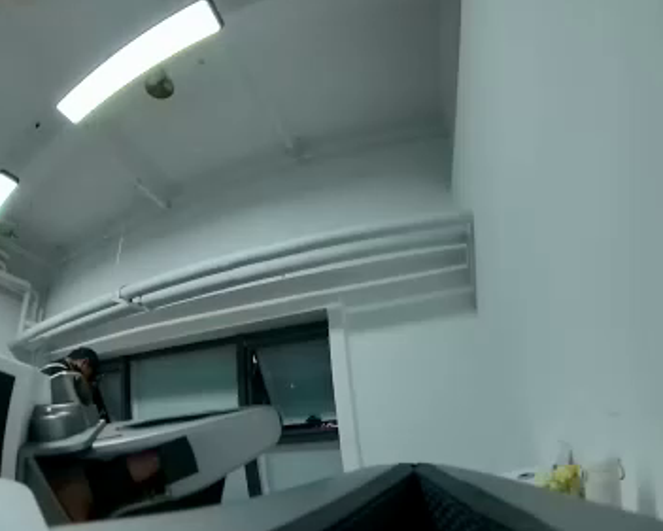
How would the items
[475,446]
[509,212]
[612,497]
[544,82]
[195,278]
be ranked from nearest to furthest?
[612,497], [544,82], [509,212], [475,446], [195,278]

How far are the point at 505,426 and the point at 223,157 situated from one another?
2.923 meters

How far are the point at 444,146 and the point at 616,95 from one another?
6.569 feet

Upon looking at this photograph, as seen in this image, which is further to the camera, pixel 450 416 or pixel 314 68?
pixel 314 68

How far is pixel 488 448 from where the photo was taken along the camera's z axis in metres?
1.232

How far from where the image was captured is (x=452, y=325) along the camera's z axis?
1636mm

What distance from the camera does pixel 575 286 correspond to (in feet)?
1.605

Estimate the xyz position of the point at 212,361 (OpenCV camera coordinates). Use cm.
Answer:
(-102.6, 76.4, 232.8)

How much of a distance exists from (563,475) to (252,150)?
2864mm

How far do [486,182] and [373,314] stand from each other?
3.515 ft

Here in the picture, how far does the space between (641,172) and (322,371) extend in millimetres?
2129

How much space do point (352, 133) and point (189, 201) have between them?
157.6 centimetres

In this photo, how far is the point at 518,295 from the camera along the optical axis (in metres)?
0.864

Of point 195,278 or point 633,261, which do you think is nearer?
point 633,261

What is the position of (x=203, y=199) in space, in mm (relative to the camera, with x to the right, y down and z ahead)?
(-1169, -609, 2646)

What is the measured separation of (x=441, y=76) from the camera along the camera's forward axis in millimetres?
1923

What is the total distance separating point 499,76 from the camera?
2.453 ft

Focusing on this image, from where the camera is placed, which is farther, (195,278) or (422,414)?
(195,278)

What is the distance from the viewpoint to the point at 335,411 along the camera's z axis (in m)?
1.975

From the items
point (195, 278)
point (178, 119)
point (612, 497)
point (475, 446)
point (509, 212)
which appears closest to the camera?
point (612, 497)

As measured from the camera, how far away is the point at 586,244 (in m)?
0.434

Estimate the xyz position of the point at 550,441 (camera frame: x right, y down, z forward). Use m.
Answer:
(0.672, 0.549, 0.606)

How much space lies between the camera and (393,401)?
1528 mm
